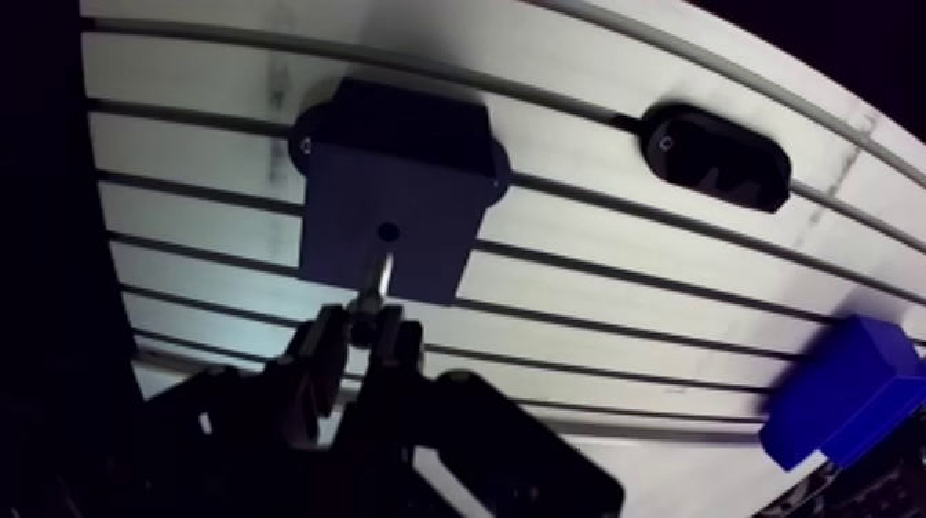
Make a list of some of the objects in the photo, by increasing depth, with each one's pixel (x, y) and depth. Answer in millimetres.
1. black plastic mount: [411, 177]; 204 mm
2. blue box: [863, 378]; 344 mm

